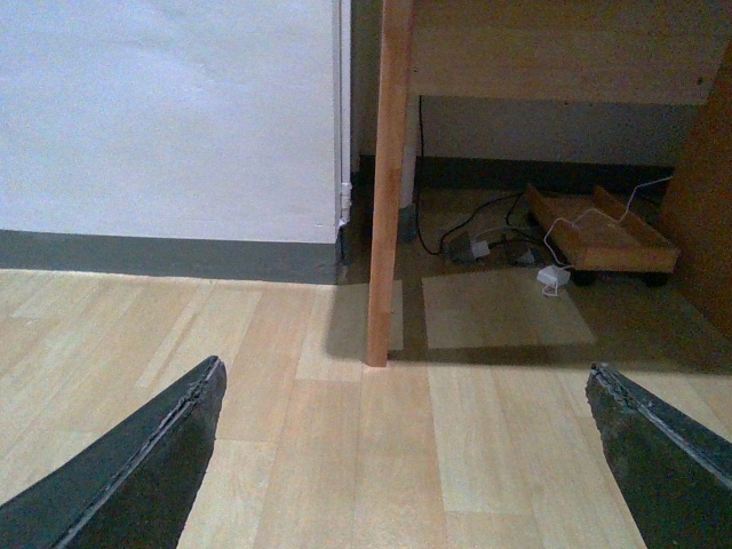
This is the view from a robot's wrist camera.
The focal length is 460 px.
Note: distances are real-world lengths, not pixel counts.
Q: Give me the direct distance from the spot at pixel 420,397 to the spot at pixel 526,436.
A: about 0.184 metres
Q: Give me the direct distance from the spot at pixel 85,509 to the spot at pixel 439,448.
A: about 0.708 metres
Q: Give me the direct distance from the spot at pixel 244,33 to the spot at pixel 396,334.
A: about 0.644 metres
Q: Give me the range from the camera to the spot at pixel 526,436.
A: about 0.734 metres
